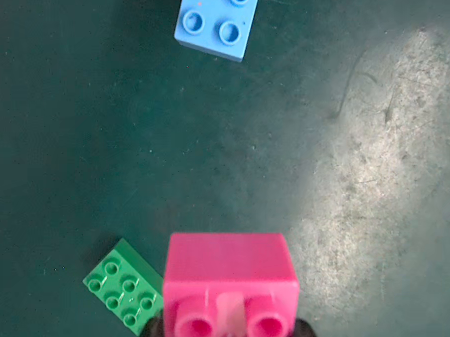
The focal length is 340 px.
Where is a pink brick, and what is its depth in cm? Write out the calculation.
Position in the image: (229, 289)
Opposite edges: (164, 315), (295, 315)
Apparent span = 295 - 164 = 131 px
Physical span ≈ 3.1 cm
Distance = focal length · physical span / apparent span = 340 · 3.1 / 131 = 8.0 cm
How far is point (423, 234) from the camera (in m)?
0.24
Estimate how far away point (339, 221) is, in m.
0.23
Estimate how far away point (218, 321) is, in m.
0.08
